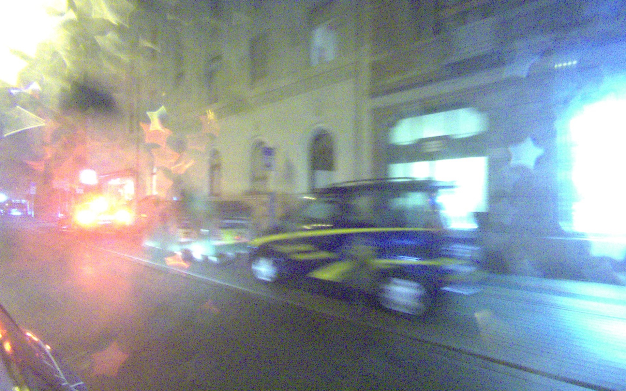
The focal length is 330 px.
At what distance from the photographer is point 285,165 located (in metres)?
10.8

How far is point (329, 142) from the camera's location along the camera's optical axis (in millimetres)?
12142

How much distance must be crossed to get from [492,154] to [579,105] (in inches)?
61.2

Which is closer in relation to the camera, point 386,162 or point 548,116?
point 548,116

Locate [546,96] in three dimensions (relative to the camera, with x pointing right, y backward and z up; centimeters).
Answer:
(441, -600, 175)

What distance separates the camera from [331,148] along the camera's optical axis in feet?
32.5

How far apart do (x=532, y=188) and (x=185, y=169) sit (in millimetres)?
13483

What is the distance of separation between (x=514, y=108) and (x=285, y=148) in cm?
649

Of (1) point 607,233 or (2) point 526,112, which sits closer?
(1) point 607,233

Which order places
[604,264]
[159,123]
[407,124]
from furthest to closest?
[159,123]
[407,124]
[604,264]

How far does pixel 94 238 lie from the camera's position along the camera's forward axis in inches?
508

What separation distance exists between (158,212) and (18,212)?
33.1m

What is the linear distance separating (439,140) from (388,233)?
14.4ft

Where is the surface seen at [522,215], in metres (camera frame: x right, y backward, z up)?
(4.10, -6.22, -0.38)

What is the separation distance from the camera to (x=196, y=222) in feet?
23.5

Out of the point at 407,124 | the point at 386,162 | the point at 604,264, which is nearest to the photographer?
the point at 604,264

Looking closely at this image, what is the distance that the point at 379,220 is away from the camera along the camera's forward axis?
514 centimetres

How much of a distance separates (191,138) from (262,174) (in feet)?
16.4

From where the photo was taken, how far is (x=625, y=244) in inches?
210

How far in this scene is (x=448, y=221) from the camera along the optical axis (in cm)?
364

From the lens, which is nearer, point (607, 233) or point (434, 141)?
point (607, 233)

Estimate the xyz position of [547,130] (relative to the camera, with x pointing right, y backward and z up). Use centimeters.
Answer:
(442, -600, 115)

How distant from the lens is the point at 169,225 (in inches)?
308
